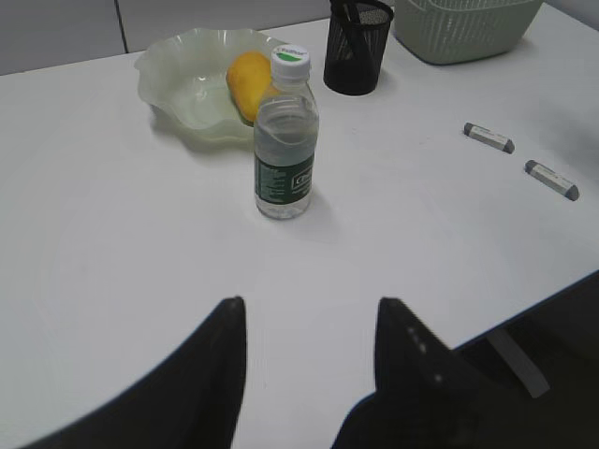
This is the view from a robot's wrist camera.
Tell which is farther away: the surface at (542, 83) or the surface at (260, 126). The surface at (542, 83), by depth.
I'd like the distance from the camera to the bottle @ (285, 140). (in meters) 0.392 metres from the camera.
So how far away from us is the surface at (299, 435) in this picture, in meters? The depth is 0.329 metres.
Between the surface at (281, 349) and the surface at (84, 430), which is nearer the lens? The surface at (84, 430) is closer to the camera.
How far back from the lens is the surface at (343, 311), in meters? Depth: 0.400 metres.
how far between the bottle @ (285, 140) and the surface at (343, 311)
(in meters) 0.155 metres
